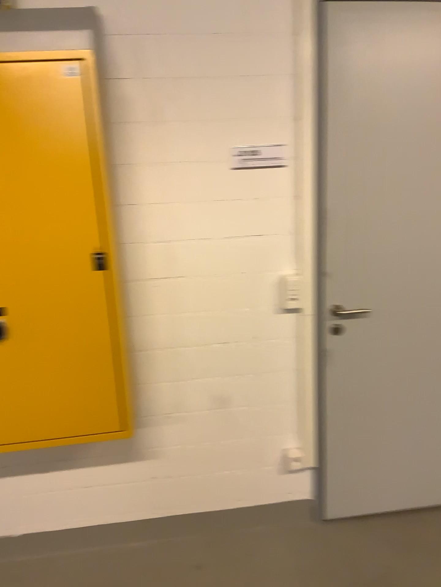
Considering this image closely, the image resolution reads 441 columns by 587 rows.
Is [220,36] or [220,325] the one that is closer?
[220,36]

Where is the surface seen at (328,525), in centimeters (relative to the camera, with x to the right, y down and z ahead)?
(50, 109, 225)

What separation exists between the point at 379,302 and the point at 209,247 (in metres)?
0.79

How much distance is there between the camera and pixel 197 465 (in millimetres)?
2189

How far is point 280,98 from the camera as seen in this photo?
6.24 ft

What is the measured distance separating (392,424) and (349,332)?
52cm

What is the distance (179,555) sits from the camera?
2.11m

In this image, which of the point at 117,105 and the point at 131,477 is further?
the point at 131,477

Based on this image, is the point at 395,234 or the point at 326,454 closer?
the point at 395,234

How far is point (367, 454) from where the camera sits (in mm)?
2297

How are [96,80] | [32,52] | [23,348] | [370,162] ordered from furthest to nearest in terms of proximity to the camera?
1. [370,162]
2. [96,80]
3. [23,348]
4. [32,52]

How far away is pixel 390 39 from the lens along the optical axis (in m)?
1.92

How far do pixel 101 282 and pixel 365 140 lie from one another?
1197 mm

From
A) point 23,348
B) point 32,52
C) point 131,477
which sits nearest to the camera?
point 32,52

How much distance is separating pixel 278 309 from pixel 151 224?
63cm

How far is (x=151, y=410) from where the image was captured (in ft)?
6.88

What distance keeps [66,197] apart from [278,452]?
1442mm

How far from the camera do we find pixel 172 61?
5.98ft

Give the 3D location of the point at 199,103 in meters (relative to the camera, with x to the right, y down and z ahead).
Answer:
(-0.08, -0.70, 1.87)

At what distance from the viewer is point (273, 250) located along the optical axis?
2029 millimetres

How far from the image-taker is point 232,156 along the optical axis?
193cm

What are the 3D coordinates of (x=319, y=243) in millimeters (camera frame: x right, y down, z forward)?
(417, -184, 2045)

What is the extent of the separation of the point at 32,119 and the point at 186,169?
61 centimetres
